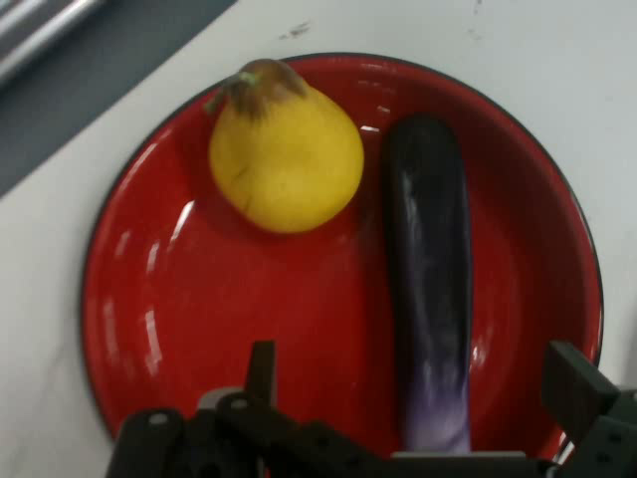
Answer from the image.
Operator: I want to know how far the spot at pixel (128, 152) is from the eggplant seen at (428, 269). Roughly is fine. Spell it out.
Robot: Six inches.
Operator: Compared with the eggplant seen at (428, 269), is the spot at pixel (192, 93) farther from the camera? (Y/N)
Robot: Y.
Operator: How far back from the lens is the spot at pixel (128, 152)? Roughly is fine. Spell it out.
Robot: Twelve inches.
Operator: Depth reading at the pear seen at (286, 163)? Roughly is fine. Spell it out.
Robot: Ten inches.
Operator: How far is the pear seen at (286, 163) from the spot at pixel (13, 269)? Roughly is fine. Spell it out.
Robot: Six inches.
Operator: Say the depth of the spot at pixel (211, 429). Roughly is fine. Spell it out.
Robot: Five inches.
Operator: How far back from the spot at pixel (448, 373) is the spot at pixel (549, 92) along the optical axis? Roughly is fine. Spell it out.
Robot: Two inches.
